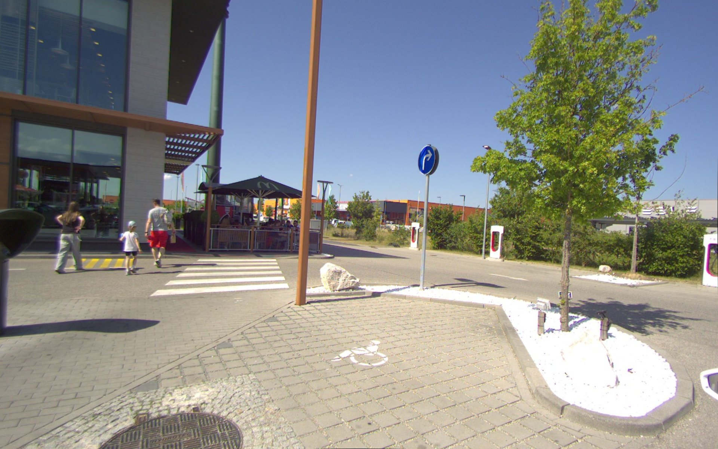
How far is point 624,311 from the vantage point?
6.87 metres

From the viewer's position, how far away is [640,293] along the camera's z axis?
9708 millimetres

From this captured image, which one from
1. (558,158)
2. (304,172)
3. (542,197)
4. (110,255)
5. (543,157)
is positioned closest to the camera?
(543,157)

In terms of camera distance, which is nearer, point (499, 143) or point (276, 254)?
point (499, 143)

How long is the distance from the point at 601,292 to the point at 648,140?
912 centimetres

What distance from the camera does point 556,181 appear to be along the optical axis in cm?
482

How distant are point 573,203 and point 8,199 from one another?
559 inches

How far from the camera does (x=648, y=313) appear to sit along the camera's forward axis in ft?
22.3

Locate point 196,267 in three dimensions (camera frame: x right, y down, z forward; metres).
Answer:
(-4.35, 1.02, 9.69)

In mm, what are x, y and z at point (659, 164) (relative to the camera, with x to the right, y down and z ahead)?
(11403, -2306, 14109)

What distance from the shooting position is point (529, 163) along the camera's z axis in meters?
5.49

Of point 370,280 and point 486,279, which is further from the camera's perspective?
point 486,279

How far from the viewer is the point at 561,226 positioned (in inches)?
206

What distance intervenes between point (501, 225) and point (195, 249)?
15087mm

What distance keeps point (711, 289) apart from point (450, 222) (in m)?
15.9

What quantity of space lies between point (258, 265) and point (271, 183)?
17.1 ft

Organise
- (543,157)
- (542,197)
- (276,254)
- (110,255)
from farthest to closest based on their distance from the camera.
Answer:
(276,254)
(110,255)
(542,197)
(543,157)

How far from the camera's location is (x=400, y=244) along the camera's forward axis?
89.6 ft

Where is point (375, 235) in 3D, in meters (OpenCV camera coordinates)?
(1.26, 0.79, 34.27)

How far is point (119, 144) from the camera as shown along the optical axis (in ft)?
39.3

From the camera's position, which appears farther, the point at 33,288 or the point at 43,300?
the point at 33,288

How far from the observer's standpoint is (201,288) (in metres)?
7.03

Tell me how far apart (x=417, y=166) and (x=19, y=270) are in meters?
9.04
